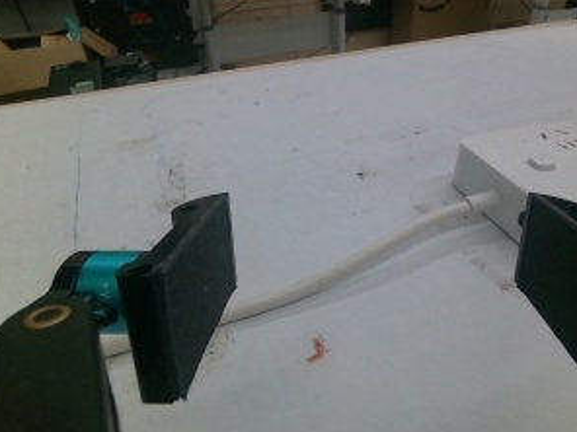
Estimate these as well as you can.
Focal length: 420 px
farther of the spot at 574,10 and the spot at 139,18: the spot at 139,18
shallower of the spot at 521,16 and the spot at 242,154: the spot at 242,154
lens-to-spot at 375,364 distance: 16.3 centimeters
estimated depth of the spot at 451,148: 29.5 centimeters
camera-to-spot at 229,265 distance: 10.0 centimeters
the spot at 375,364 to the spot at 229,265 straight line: 9.2 centimeters
